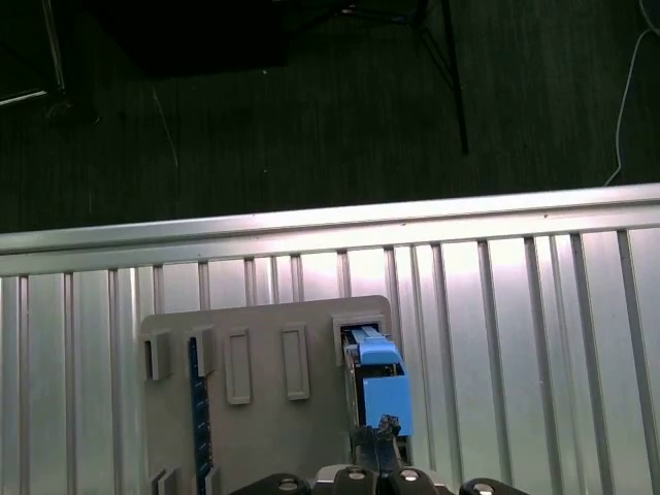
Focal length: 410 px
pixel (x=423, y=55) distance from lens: 1124 millimeters
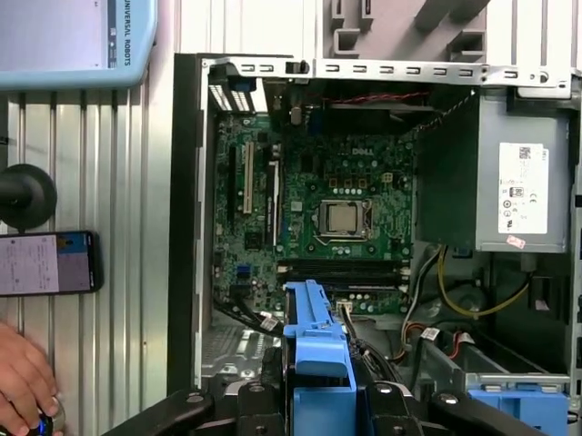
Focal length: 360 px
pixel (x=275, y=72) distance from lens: 289 millimeters
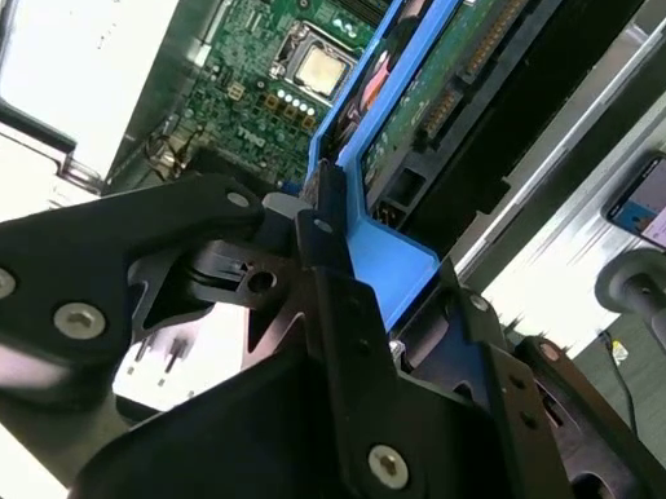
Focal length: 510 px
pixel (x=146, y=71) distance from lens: 299 millimeters
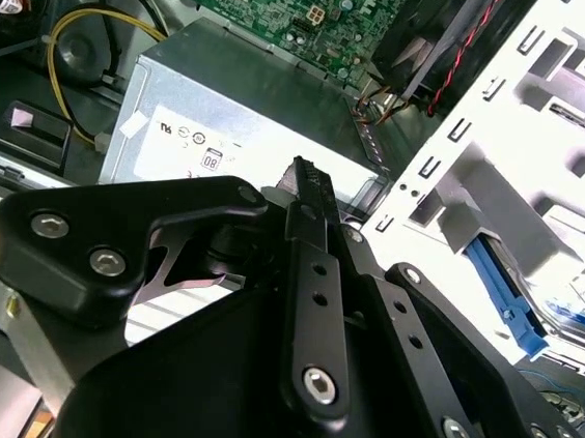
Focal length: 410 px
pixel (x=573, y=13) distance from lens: 162 millimeters
